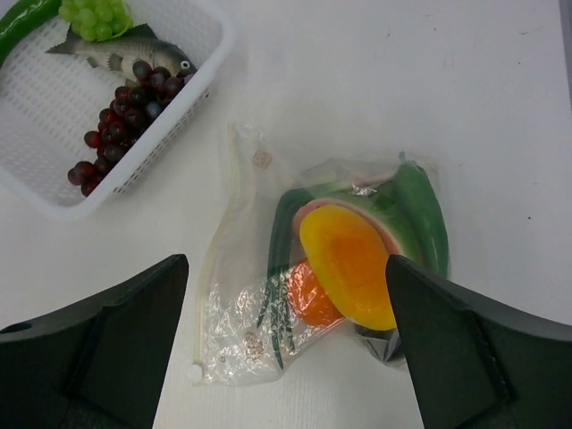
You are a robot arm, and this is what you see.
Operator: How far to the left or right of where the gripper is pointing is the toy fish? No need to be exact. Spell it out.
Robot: Two hundred one millimetres left
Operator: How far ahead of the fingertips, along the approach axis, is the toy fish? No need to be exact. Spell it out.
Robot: Three hundred twenty-nine millimetres
